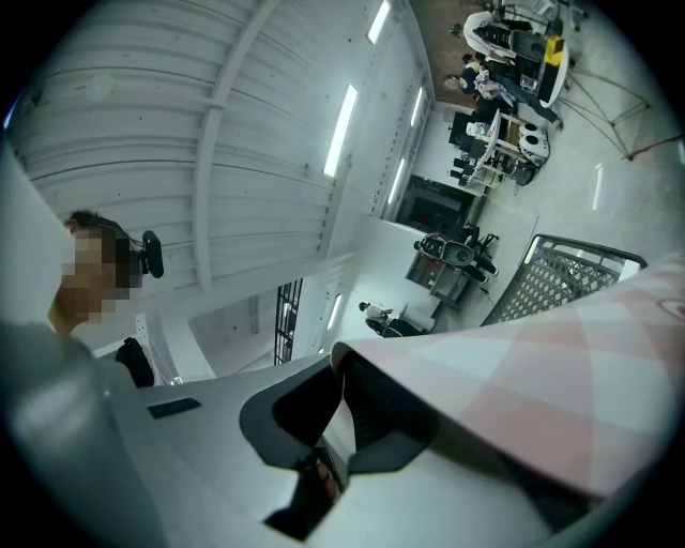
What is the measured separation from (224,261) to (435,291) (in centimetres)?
339.8

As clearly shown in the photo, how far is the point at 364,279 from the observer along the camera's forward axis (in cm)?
355.1

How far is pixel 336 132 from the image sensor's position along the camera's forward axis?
1.411m

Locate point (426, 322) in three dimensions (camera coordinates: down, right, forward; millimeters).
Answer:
(989, 1633, 2928)

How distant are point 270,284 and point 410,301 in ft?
8.656

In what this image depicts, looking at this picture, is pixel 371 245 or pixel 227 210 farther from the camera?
pixel 371 245

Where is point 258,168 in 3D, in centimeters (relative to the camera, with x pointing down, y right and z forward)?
(-110.9, -91.0, 141.5)

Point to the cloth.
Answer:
(534, 369)

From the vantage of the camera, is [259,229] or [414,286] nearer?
[259,229]

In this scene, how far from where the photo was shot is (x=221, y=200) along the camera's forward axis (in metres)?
1.256

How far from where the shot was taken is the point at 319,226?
106.85 inches

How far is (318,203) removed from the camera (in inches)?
97.04

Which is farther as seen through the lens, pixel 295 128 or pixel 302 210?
pixel 302 210

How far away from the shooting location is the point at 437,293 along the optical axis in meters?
2.847

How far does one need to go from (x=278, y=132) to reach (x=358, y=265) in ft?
9.212

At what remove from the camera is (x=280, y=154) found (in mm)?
1539

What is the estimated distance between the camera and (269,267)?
211.2 centimetres

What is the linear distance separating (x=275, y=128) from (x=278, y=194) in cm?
75.8
